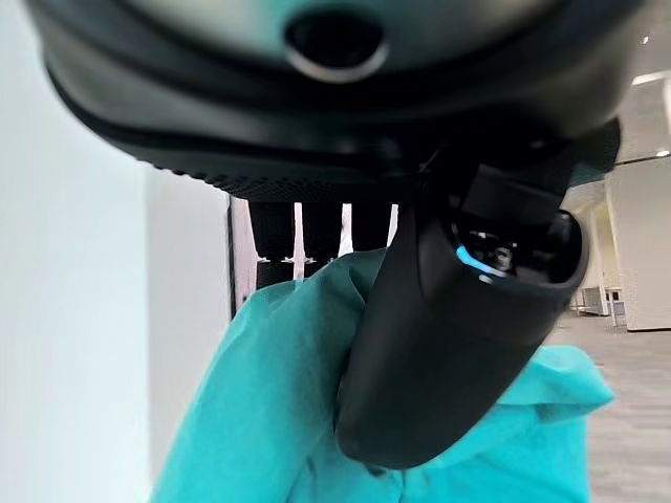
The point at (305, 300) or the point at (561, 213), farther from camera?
point at (305, 300)
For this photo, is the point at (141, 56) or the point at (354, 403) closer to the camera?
point at (141, 56)
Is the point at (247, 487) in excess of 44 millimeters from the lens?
Yep.
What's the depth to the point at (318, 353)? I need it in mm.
84
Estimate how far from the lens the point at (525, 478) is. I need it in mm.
100
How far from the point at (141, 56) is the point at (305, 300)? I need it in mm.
63
